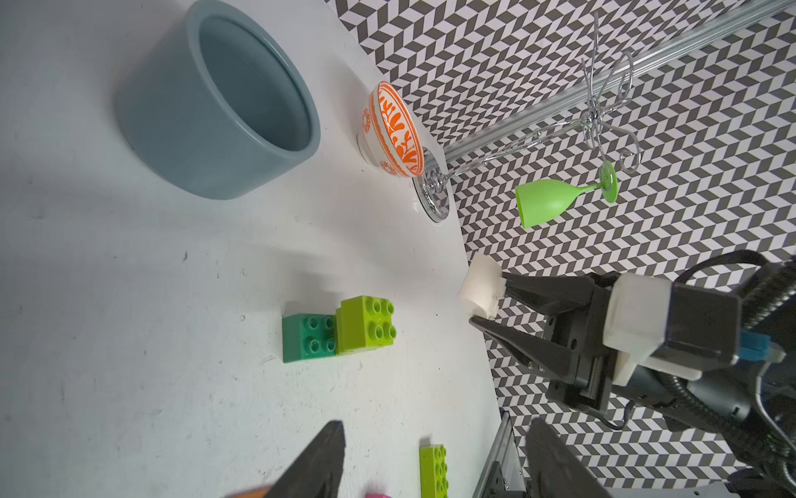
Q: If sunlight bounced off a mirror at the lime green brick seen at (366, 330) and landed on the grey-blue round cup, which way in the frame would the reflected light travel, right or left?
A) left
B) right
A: A) left
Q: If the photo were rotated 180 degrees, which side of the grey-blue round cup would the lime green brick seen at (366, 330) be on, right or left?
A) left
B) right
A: A) left
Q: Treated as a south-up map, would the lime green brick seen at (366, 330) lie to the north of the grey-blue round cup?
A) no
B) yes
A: B) yes
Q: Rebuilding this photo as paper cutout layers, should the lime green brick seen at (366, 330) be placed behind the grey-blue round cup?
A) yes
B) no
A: A) yes
